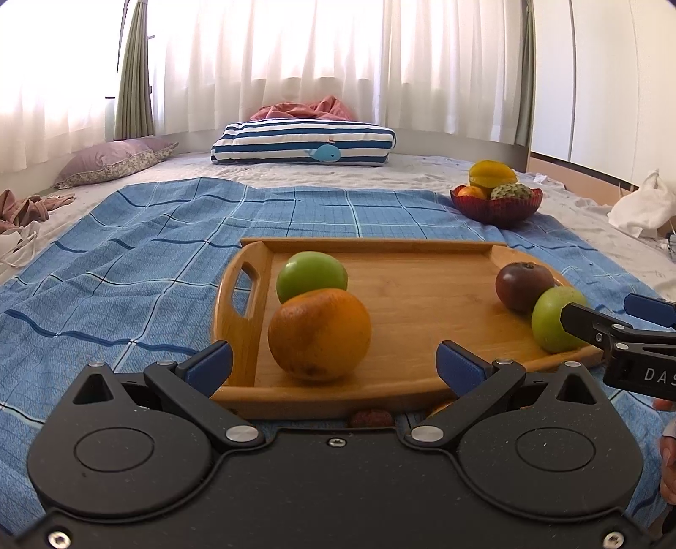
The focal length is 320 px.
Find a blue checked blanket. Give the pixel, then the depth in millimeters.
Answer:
[127, 254], 354 millimeters

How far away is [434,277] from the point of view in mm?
352

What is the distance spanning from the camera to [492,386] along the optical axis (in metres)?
0.08

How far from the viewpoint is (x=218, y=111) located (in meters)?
1.48

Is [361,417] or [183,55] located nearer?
[361,417]

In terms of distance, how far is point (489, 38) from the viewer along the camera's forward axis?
52.81 inches

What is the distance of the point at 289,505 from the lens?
0.04 m

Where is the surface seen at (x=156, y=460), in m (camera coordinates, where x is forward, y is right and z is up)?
(0.045, -0.036, -0.038)

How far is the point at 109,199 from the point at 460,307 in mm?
644

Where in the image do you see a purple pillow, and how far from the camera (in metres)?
[114, 161], 0.997 metres

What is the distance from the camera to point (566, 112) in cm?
107.9

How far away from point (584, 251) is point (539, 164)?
124.1 cm

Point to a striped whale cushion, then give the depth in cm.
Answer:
[304, 142], 110.5 cm

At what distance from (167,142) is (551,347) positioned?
1825mm

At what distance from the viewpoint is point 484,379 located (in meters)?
0.09

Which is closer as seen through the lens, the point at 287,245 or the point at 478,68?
the point at 287,245

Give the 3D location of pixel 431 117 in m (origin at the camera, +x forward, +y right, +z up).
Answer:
(1.580, 0.527, 0.835)

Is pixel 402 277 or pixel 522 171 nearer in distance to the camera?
pixel 402 277

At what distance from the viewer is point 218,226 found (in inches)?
18.24

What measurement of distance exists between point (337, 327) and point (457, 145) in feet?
5.85

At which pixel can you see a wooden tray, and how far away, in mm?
[423,296], 316 mm

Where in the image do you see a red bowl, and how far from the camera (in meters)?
(497, 207), 0.566 meters
